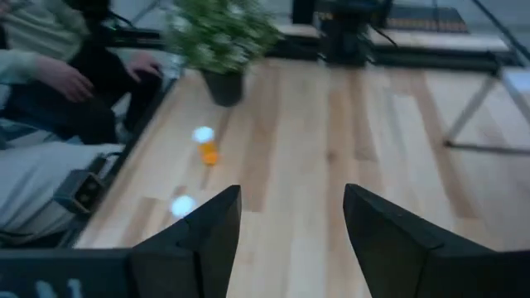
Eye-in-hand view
<question>If someone wants the gripper to touch the green potted plant, which way, right or left, should they move it in the camera's view?
Options: left | right</question>
<answer>left</answer>
<question>To push the green potted plant toward the gripper, which side of it should your hand go on, left or right, as seen from the camera?
Options: left | right</question>
<answer>left</answer>
